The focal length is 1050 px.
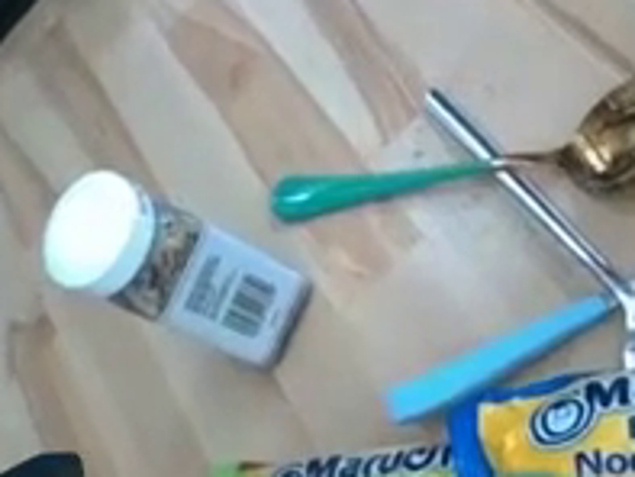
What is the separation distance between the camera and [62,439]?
1.662 ft

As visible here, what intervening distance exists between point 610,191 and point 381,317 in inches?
4.06

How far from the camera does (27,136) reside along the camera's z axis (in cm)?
61.2

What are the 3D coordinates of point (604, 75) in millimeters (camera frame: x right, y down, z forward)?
(111, -62, 406)

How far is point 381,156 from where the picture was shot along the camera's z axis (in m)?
0.454

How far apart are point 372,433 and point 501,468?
103 millimetres

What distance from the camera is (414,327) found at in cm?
41.3

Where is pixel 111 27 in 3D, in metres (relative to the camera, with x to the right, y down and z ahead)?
(-0.114, -0.116, 0.604)

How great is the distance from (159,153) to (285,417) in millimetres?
172

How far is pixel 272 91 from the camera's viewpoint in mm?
510

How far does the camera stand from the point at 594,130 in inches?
14.85

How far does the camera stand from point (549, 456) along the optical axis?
30.0cm

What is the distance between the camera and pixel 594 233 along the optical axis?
38.2 centimetres

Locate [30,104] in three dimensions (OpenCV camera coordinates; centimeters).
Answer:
(-16.4, -7.6, 62.1)

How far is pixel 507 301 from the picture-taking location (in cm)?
39.3

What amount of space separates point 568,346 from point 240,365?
152mm

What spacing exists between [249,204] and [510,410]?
20.5cm
